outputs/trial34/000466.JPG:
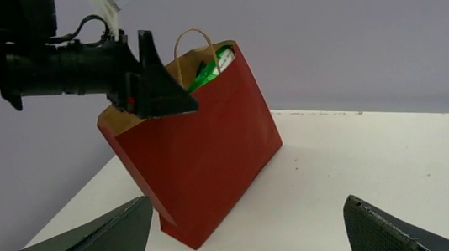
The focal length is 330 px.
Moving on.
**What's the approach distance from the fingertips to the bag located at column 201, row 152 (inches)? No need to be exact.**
Approximately 11 in.

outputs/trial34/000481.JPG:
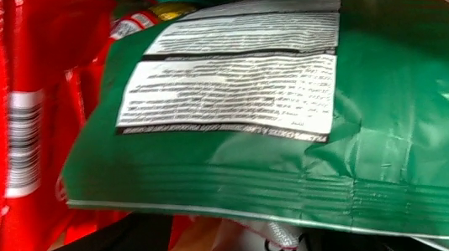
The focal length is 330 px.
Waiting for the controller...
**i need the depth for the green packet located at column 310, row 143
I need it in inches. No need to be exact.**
Its depth is about 3 in.

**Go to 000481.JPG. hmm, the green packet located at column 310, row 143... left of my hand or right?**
Right, no doubt.

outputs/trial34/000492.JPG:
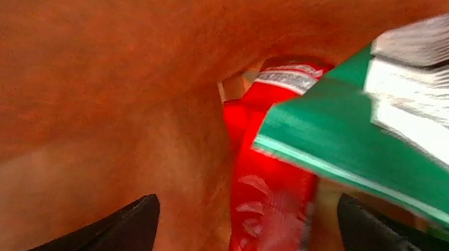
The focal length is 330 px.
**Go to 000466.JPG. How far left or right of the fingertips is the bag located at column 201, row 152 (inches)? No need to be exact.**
3 in to the left.

